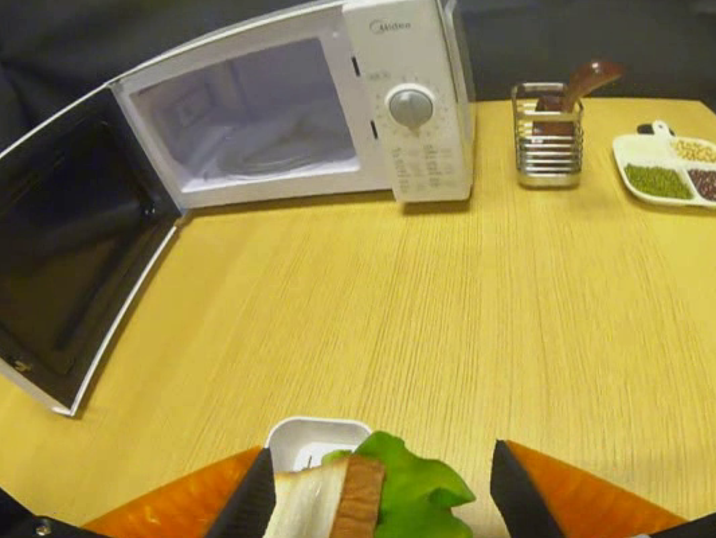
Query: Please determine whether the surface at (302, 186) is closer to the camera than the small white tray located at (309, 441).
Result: no
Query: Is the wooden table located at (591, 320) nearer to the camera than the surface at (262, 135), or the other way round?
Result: the wooden table located at (591, 320)
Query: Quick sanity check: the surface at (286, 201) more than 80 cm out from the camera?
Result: no
